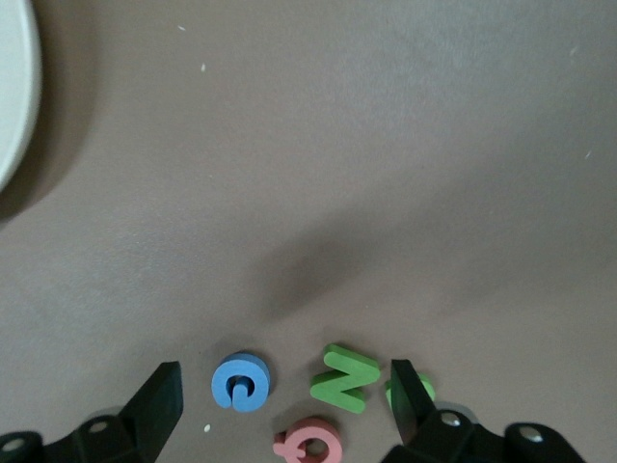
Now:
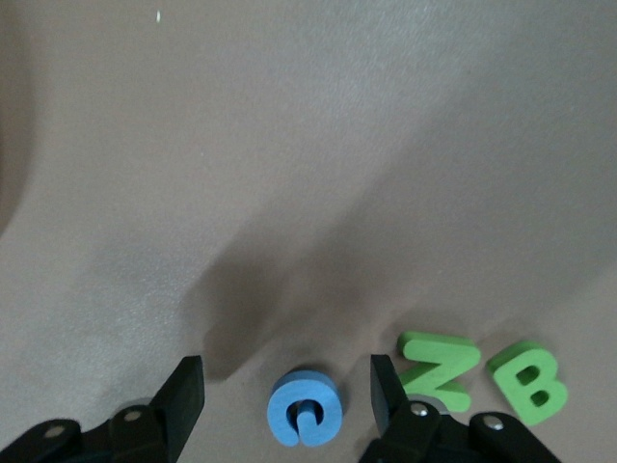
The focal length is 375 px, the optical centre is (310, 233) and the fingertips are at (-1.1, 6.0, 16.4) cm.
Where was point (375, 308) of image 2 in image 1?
[311, 321]
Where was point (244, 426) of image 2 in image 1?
[192, 385]
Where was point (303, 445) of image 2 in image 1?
[233, 409]
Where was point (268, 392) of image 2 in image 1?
[216, 364]
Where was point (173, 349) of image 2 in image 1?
[153, 314]
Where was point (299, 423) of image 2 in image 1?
[234, 392]
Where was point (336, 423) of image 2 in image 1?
[262, 399]
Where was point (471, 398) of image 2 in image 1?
[366, 405]
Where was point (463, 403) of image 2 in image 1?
[359, 407]
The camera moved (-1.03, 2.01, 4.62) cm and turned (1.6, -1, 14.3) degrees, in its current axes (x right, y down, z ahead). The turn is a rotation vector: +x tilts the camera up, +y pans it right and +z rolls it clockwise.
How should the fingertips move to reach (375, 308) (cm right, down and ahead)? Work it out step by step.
Match in image 1: (311, 321)
Lens distortion: small
Corrected for the turn = (311, 321) rotated by (-1.6, 1, -14.3) degrees = (341, 328)
Shift in x = 341 − 375 = -34 px
Pixels from centre = 341 − 310 = 31 px
Depth = (focal length × move right − pixels from centre × move ahead) / shift = (375 × (-1.03) − 31 × 4.62) / (-34) = (-386.25 − 143.22) / (-34) = -529.47 / (-34) = 15.6 cm
Right of the camera = (x − centre x) × depth / focal length = (375 − 310) × 15.6 / 375 = 2.7 cm
Down from the camera = (y − centre y) × depth / focal length = (308 − 233) × 15.6 / 375 = 3.1 cm
Offset = (right, down, depth) − fingertips = (2.7, 3.1, 15.6) − (-1.1, 6.0, 16.4) = (3.8, -2.9, -0.8) cm
Between the fingers? no
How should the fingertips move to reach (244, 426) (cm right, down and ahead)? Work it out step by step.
Match in image 1: (192, 385)
Lens distortion: small
Corrected for the turn = (192, 385) rotated by (-1.6, 1, -14.3) degrees = (240, 421)
Shift in y = 421 − 426 = -5 px, too small to triangulate
Estimated depth ≈ 16.5 cm
Right of the camera = (x − centre x) × depth / focal length = (244 − 310) × 16.5 / 375 = -2.9 cm
Down from the camera = (y − centre y) × depth / focal length = (426 − 233) × 16.5 / 375 = 8.5 cm
Offset = (right, down, depth) − fingertips = (-2.9, 8.5, 16.5) − (-1.1, 6.0, 16.4) = (-1.8, 2.5, 0.1) cm
Between the fingers? no
